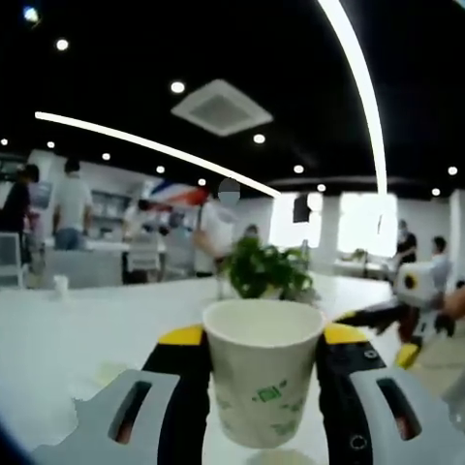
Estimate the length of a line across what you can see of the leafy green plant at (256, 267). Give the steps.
Physical span ≈ 32.3 cm
Endpoints: (225, 266), (303, 270)
Span in the image = √((303 - 225)² + (270 - 266)²) = 78 px
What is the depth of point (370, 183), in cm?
502.6
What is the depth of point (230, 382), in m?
0.086
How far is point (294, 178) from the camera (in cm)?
525.1
